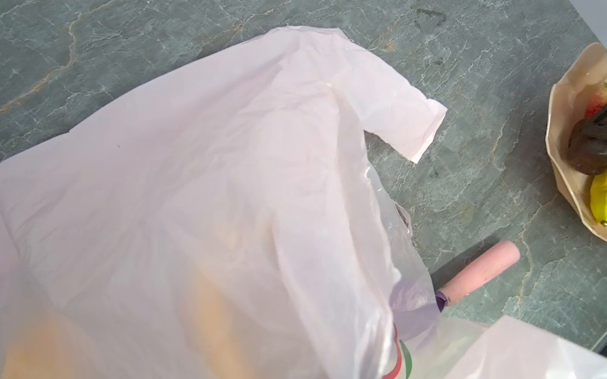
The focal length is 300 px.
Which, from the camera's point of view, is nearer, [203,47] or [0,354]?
[0,354]

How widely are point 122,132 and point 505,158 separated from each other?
0.410m

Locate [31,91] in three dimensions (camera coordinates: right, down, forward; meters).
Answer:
(-0.253, -0.086, 0.333)

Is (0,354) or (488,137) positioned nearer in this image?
(0,354)

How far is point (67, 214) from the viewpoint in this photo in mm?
286

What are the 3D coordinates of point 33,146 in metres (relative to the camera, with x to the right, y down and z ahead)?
(-0.240, -0.035, 0.315)

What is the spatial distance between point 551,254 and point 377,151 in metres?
0.231

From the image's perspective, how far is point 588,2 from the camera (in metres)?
0.432

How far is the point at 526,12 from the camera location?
412 millimetres

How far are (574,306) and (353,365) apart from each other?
37.1 centimetres

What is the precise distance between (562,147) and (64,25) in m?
0.551

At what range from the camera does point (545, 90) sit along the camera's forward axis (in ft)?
1.235

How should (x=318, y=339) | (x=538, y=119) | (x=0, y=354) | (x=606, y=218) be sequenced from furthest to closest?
(x=538, y=119)
(x=606, y=218)
(x=0, y=354)
(x=318, y=339)

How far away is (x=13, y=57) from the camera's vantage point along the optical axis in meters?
0.341

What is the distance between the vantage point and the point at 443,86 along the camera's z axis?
1.197 ft

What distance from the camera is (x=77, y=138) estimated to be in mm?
309

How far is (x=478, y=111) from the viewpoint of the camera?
1.178 ft

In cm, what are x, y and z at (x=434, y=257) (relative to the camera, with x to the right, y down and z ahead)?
(14.0, 6.8, 30.6)

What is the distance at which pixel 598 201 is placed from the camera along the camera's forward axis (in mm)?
302

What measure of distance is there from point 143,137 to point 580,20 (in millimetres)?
607

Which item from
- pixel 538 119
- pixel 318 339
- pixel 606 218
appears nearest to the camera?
pixel 318 339

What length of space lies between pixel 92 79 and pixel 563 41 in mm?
595

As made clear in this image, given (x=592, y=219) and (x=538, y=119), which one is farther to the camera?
(x=538, y=119)
